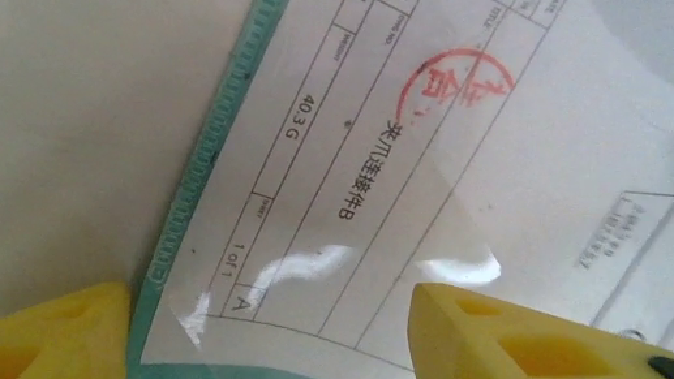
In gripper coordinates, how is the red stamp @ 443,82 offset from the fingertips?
3.5 cm right, then 3.2 cm up, then 3.1 cm forward.

